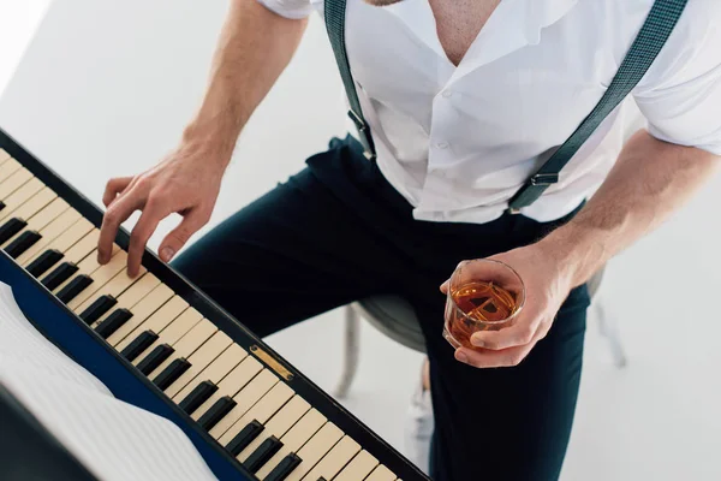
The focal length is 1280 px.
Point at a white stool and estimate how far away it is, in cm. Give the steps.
Location: (412, 336)
Opposite edges: (345, 333), (614, 321)
Apparent span = sqrt((614 - 345)^2 + (333 - 321)^2) = 269 px
Physical span ≈ 41.1 cm
Distance from the camera = focal length * physical span / apparent span = 1280 * 41.1 / 269 = 195.6 cm
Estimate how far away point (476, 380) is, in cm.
186.4
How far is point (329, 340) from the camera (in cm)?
255.5
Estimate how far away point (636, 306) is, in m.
2.576
